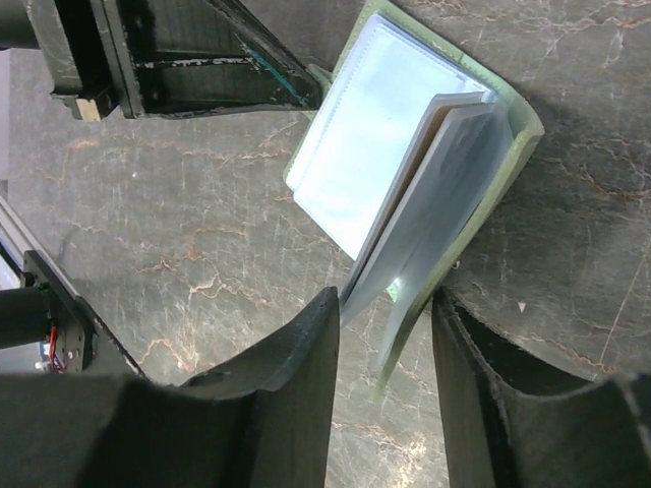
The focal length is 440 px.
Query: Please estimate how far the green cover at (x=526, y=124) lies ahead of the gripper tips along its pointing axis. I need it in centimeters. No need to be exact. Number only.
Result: 6
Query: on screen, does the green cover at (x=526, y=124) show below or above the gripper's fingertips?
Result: above
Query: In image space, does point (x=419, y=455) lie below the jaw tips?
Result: yes
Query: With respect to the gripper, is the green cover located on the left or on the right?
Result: right
